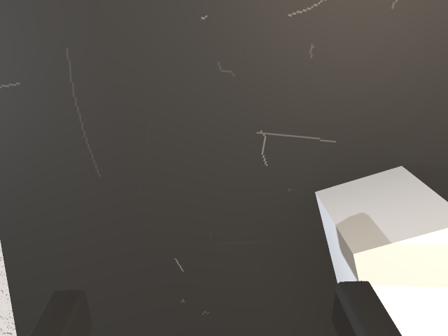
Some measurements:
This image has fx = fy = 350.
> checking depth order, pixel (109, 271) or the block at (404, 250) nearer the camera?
block at (404, 250)
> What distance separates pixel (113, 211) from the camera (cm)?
15.1
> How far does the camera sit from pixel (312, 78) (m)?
0.132
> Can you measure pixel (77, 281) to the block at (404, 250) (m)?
0.141
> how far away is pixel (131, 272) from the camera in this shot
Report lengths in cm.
16.5
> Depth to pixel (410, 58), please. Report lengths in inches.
5.2
